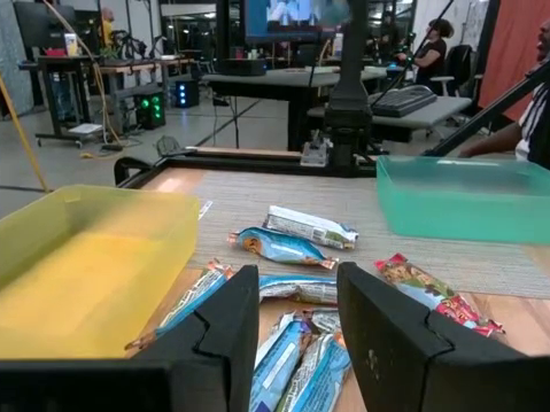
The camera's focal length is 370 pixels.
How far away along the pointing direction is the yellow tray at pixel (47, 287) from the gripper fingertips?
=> about 24.4 centimetres
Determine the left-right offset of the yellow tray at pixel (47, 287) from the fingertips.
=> 23.8 centimetres left
